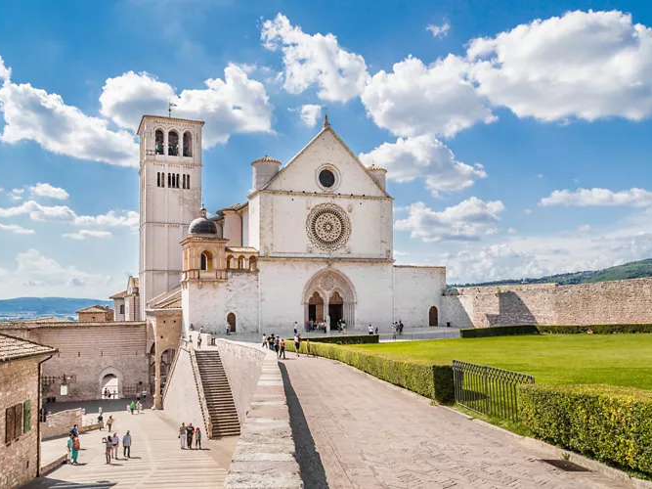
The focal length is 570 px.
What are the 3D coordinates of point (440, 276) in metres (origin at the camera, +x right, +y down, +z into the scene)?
(9.44, 2.62, 46.34)

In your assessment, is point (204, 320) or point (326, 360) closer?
point (326, 360)

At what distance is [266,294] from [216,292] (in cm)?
365

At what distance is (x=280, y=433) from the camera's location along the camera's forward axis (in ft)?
20.9

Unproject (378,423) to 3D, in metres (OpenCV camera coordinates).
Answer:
(1.06, 3.60, 11.33)

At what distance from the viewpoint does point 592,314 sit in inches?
1336

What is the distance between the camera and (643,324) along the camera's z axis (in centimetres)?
2897

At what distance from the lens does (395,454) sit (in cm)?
877

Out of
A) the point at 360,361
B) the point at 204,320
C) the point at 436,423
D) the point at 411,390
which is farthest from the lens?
the point at 204,320

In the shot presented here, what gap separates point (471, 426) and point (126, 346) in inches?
1502

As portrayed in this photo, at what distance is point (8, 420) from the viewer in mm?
15036

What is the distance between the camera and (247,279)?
40793 millimetres

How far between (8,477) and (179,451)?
443 inches

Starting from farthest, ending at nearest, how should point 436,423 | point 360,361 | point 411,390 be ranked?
point 360,361 > point 411,390 > point 436,423

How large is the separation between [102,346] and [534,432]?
40.1m

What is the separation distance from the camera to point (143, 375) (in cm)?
4449

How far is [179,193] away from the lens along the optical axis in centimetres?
5765

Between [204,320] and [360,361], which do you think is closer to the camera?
[360,361]

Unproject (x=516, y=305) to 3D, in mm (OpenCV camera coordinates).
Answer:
(13679, 4382, 40101)

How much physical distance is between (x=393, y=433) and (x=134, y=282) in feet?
184

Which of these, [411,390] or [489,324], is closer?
[411,390]

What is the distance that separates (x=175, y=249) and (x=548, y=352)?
42.3m

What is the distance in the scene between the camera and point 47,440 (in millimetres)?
31409
